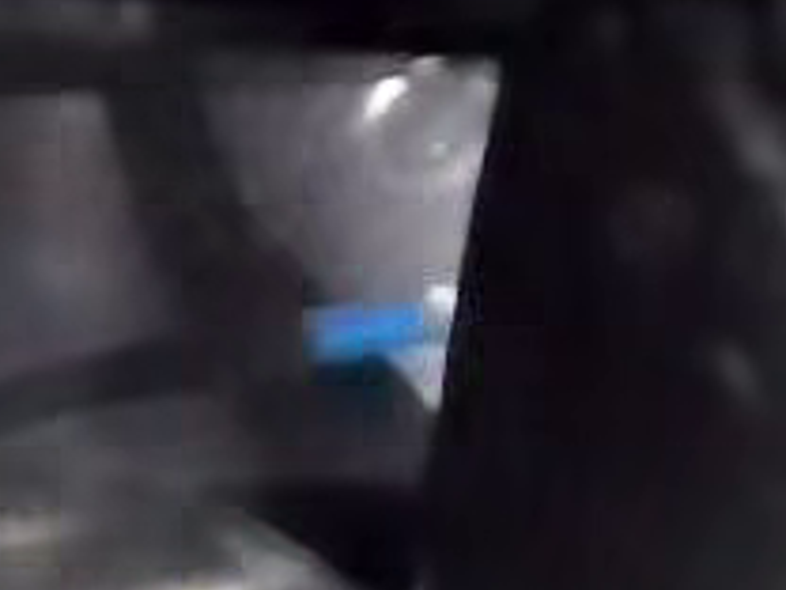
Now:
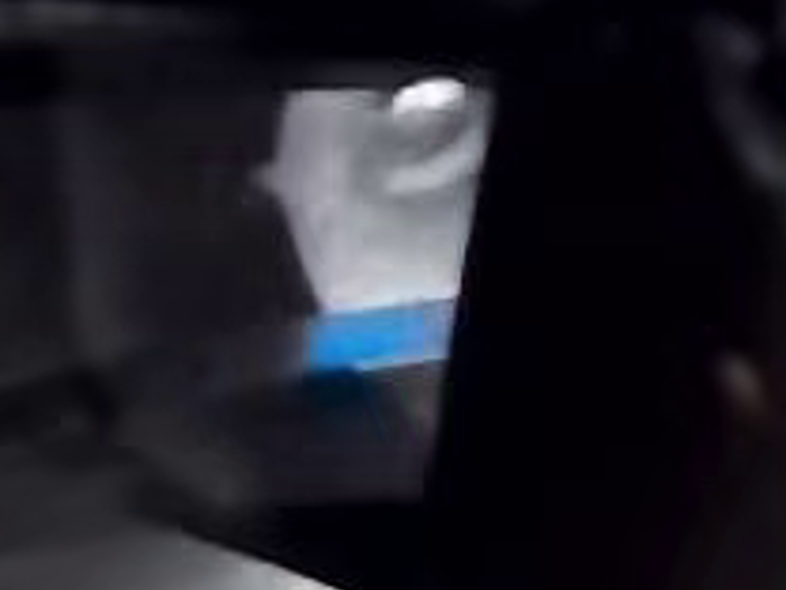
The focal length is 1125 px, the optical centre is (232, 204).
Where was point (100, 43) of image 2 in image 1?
on the gripper
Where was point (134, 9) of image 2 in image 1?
on the gripper
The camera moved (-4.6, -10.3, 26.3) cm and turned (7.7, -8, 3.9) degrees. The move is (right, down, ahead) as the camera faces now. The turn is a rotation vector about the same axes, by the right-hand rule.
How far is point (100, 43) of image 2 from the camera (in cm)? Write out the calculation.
Match in image 1: it moves with the camera, so can't triangulate
Depth by eye ~ 7.2 cm
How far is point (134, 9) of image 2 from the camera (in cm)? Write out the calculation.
Match in image 1: it moves with the camera, so can't triangulate
Depth by eye ~ 6.5 cm
